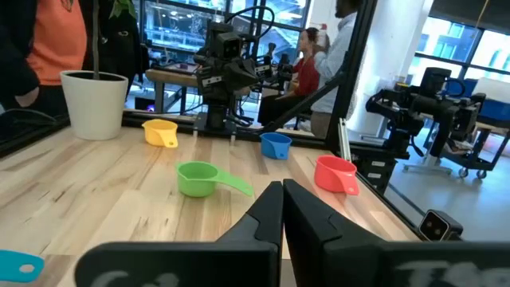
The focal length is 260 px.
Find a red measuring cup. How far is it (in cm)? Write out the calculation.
Position in the image: (335, 171)
Endpoints: (315, 171), (355, 177)
Apparent span = sqrt((355 - 315)^2 + (177 - 171)^2) = 40 px
Physical span ≈ 8.4 cm
Distance = focal length * physical span / apparent span = 260 * 8.4 / 40 = 54.6 cm
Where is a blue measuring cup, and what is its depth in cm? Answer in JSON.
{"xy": [21, 265], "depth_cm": 24.0}
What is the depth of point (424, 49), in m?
4.31
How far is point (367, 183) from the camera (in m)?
0.61
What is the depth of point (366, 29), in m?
0.70
